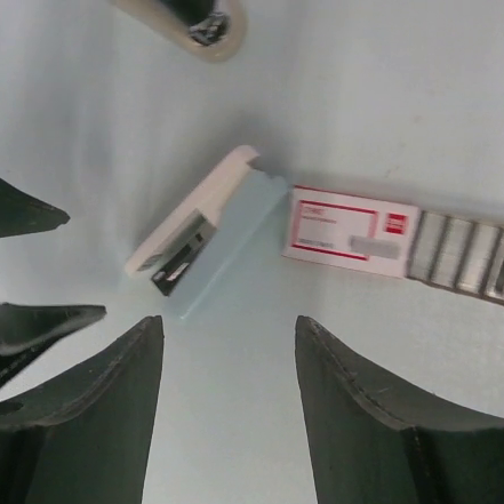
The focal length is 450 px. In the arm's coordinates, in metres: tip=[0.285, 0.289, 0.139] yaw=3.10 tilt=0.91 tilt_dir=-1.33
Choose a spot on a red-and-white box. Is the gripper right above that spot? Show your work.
Red-and-white box: pixel (346, 231)
Going straight down, the gripper lands at: (301, 299)
Gap right in the picture: about 0.026 m
Gap up in the picture: about 0.038 m
Picture right, in the arm's axes = (cos(yaw), sin(yaw)) = (cos(3.10), sin(3.10)) = (-0.999, 0.042)
Picture up, in the arm's axes = (-sin(yaw), cos(yaw)) = (-0.042, -0.999)
Move = gap right * picture right + gap up * picture up = 0.026 * (-0.999, 0.042) + 0.038 * (-0.042, -0.999) = (-0.028, -0.037) m
New position = tip + move = (0.285, 0.289) + (-0.028, -0.037) = (0.257, 0.252) m
Distance to move = sqrt((-0.028)^2 + (-0.037)^2) = 0.046 m
Lined up (within 0.02 m)? 0.046 >= 0.02, so no
